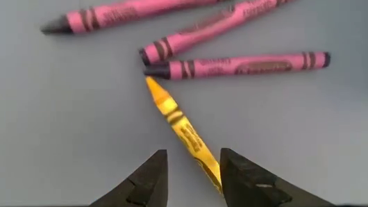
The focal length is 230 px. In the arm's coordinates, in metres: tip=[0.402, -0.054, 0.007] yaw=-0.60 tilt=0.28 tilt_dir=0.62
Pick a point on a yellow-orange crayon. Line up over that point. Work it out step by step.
Yellow-orange crayon: pixel (183, 128)
Spot straight below the gripper: (190, 159)
Error right in the image ≈ -0.004 m
Error up in the image ≈ 0.017 m
Image right, in the arm's axes = (cos(yaw), sin(yaw)) = (cos(-0.60), sin(-0.60)) = (0.825, -0.565)
Image up, in the arm's axes = (-sin(yaw), cos(yaw)) = (0.565, 0.825)
Move = error right × image right + error up × image up = -0.004 × (0.825, -0.565) + 0.017 × (0.565, 0.825) = (0.006, 0.016) m
Target = tip + move = (0.402, -0.054) + (0.006, 0.016) = (0.408, -0.038) m
Length of the move = √(0.006² + 0.016²) = 0.017 m
Lined up before moving (within 0.02 m)? 0.017 < 0.02, so yes
